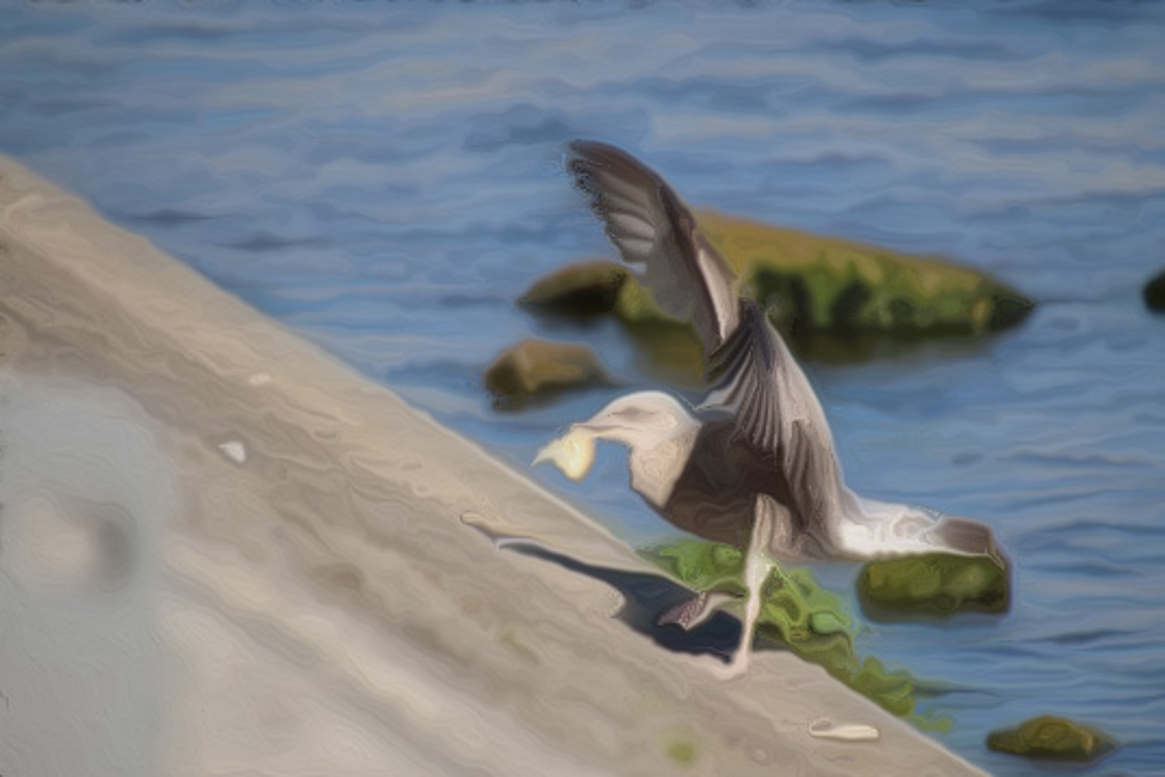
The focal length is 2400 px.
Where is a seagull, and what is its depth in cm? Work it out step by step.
Pixel: (738, 419)
Edge pixels: (569, 146), (821, 558)
Apparent size = √((821 − 569)² + (558 − 146)²) = 483 px
Physical size ≈ 50.3 cm
Distance from the camera = focal length × physical size / apparent size = 2400 × 50.3 / 483 = 249.9 cm
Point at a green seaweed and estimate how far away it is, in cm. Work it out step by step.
Pixel: (799, 621)
Edge pixels: (675, 541), (951, 723)
Apparent size = √((951 − 675)² + (723 − 541)²) = 331 px
Physical size ≈ 35.6 cm
Distance from the camera = focal length × physical size / apparent size = 2400 × 35.6 / 331 = 258.1 cm
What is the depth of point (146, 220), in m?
2.703
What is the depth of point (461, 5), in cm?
265.8
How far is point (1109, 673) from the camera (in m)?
2.557
